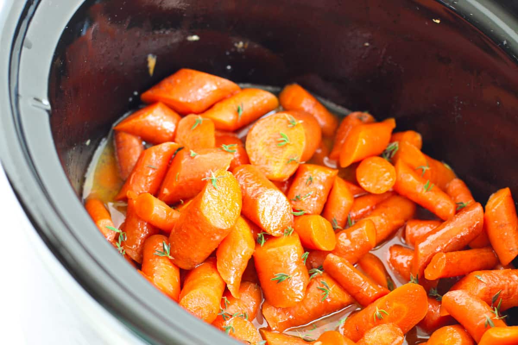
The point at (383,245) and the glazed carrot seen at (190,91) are 13.2 centimeters apart.
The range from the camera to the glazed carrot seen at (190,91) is 44.1 centimeters.
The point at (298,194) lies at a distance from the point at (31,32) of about 15.1 centimeters.
